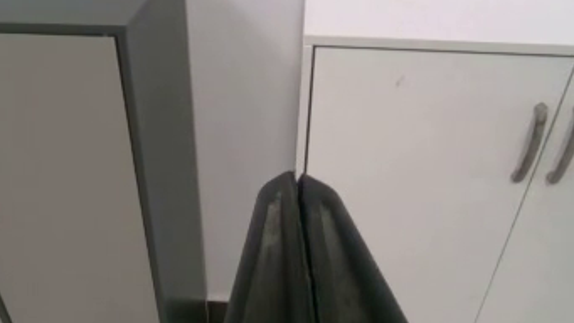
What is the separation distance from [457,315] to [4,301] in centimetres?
63.6

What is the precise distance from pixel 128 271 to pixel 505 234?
1.542 feet

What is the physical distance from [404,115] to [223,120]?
388 millimetres

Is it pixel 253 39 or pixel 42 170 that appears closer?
pixel 42 170

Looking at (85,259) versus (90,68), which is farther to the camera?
(85,259)

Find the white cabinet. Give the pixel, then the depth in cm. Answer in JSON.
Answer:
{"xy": [524, 209], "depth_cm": 64.0}

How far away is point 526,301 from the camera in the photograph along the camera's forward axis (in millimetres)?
726

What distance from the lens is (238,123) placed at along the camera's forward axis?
0.902 metres

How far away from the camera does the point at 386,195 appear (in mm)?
638

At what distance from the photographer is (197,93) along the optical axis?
875 millimetres

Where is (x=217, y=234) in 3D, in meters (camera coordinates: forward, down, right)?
(1.036, 0.137, -0.131)

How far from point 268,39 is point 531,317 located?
1.700 ft

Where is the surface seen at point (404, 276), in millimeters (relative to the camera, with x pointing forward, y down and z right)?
(710, 146, 146)

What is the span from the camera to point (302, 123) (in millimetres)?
590

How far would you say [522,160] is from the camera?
60.3cm

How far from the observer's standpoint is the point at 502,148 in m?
0.598

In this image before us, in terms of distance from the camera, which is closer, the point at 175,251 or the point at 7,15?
the point at 7,15

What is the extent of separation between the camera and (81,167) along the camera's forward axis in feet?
2.072
